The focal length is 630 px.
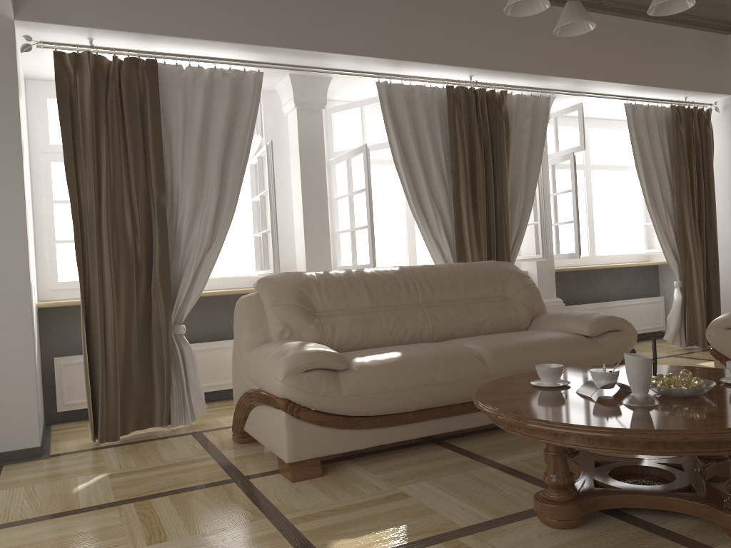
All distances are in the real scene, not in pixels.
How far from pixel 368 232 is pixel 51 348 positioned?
7.46ft

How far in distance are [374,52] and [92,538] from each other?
10.8 ft

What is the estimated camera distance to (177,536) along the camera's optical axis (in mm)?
2179

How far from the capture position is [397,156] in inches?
177

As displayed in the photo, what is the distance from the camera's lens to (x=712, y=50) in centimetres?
573

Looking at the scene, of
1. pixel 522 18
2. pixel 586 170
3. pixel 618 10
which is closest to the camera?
pixel 522 18

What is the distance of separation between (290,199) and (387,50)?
1343mm

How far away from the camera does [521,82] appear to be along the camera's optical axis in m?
5.02

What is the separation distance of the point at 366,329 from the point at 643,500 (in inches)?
65.0

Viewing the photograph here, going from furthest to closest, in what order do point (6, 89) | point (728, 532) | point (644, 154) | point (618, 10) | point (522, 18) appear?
1. point (644, 154)
2. point (618, 10)
3. point (522, 18)
4. point (6, 89)
5. point (728, 532)

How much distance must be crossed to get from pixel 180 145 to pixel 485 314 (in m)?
2.09

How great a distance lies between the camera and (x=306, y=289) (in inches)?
134

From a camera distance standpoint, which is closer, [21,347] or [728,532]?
[728,532]

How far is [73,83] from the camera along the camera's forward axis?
11.6 feet

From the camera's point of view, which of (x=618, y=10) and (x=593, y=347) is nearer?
(x=593, y=347)

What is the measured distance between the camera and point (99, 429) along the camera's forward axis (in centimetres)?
351

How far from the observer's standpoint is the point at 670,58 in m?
5.49

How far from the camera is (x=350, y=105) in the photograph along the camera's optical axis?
5.03m

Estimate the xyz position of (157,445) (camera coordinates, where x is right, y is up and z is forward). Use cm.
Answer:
(-113, -93, 343)

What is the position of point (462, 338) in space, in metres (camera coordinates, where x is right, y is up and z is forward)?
(0.54, -0.35, 3.48)

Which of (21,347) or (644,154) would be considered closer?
(21,347)

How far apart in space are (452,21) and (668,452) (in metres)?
3.58

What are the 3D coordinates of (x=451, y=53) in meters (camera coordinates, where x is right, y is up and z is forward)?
(0.61, 1.57, 4.50)
